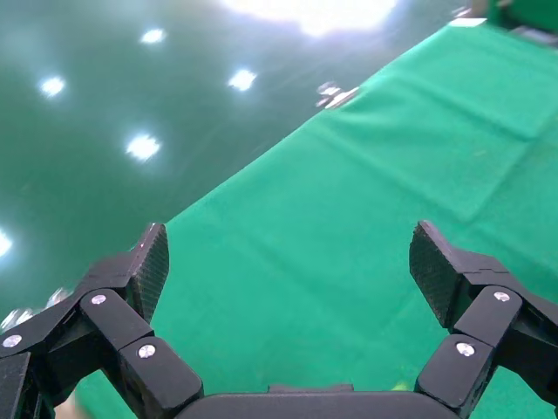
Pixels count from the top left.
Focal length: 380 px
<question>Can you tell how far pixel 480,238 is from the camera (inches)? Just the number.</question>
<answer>22.5</answer>
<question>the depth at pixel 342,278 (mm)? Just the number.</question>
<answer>513</answer>
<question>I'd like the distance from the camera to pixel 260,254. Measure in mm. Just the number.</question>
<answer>518</answer>
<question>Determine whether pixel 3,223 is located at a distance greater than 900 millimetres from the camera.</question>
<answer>no</answer>
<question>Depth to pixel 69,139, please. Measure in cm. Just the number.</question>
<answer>59.2</answer>
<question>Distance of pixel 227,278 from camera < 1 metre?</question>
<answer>yes</answer>
